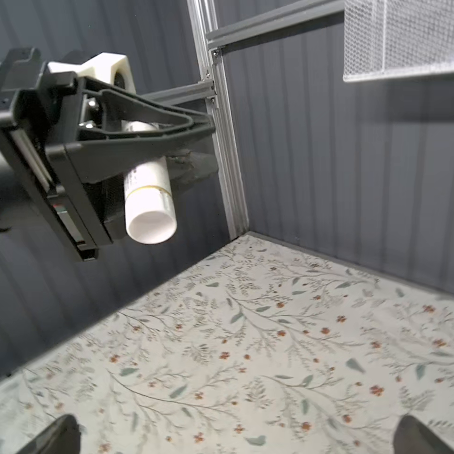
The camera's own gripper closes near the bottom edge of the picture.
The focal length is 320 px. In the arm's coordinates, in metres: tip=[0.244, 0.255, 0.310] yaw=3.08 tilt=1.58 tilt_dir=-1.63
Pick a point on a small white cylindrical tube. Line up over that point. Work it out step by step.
Small white cylindrical tube: at (147, 205)
Going straight down, the gripper lands: below the picture
Error right in the picture ≈ -0.035 m
Error up in the picture ≈ 0.086 m
Picture right, in the arm's axes = (cos(yaw), sin(yaw)) = (cos(3.08), sin(3.08)) = (-0.998, 0.062)
Picture up, in the arm's axes = (-sin(yaw), cos(yaw)) = (-0.062, -0.998)
Move = error right × picture right + error up × picture up = -0.035 × (-0.998, 0.062) + 0.086 × (-0.062, -0.998) = (0.030, -0.088) m
New position = tip + move = (0.244, 0.255) + (0.030, -0.088) = (0.274, 0.167) m
Distance to move = √(0.030² + (-0.088)²) = 0.093 m
Lined up before the move (within 0.02 m)? 0.093 ≥ 0.02, so no
